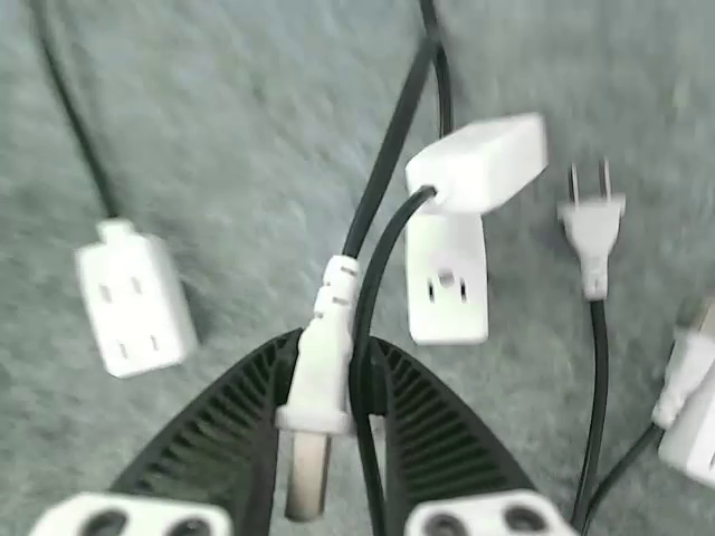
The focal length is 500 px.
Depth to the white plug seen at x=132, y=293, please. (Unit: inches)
Its depth is about 7.3 in.

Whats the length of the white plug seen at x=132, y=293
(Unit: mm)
Roughly 59 mm.

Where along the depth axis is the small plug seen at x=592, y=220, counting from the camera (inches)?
Depth: 7.9 in.

